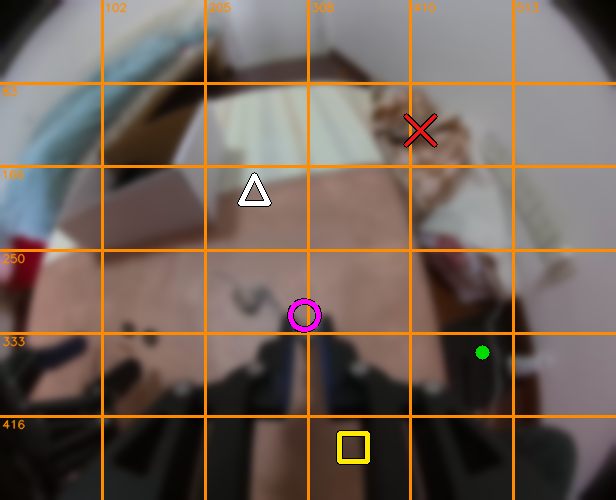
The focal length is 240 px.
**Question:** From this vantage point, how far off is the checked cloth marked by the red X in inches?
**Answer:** 21.5 in

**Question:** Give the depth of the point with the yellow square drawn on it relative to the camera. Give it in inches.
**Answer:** 4.3 in

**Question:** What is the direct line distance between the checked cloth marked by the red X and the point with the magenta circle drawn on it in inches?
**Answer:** 25.8 in

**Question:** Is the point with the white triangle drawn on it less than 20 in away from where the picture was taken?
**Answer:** yes

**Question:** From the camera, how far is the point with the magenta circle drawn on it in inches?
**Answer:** 6.0 in

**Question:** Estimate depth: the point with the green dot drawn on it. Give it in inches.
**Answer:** 18.0 in

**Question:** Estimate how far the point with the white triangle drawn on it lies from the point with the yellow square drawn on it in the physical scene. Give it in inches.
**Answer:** 8.7 in

